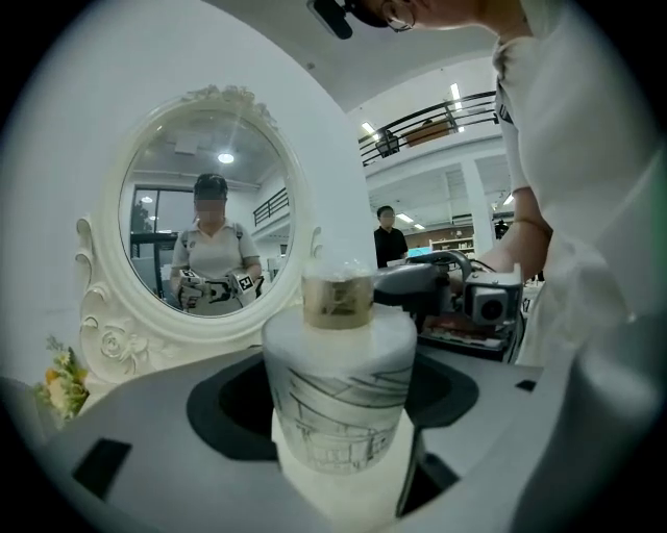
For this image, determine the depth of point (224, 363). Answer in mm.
67 mm.
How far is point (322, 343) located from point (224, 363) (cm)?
5.6 cm.
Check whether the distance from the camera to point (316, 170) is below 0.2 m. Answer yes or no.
No.
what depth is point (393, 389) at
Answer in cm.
6.4 cm.
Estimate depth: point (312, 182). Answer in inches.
20.6 in.
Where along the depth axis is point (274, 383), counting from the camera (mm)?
74 mm.
